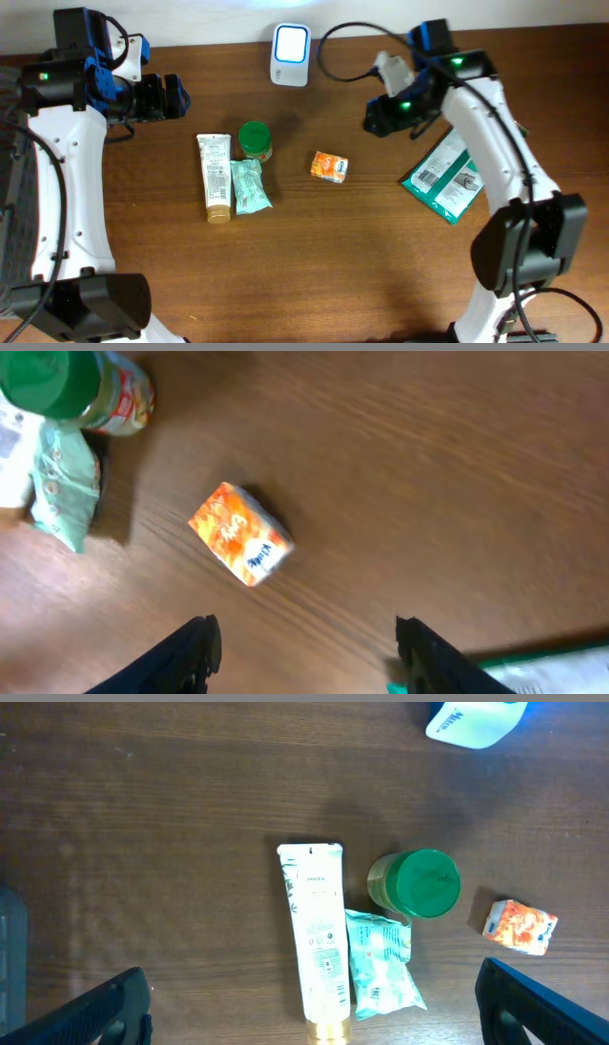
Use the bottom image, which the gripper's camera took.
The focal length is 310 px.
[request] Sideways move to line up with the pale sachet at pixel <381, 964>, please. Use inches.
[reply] Right by 3.3 in.
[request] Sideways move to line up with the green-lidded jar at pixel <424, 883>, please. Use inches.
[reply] Right by 4.4 in.
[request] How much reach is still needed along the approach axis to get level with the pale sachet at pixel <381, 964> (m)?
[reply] 0.185 m.
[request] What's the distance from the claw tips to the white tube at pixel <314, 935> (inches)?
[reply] 9.2 in.
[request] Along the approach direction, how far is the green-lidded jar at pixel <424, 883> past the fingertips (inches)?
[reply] 7.3 in.
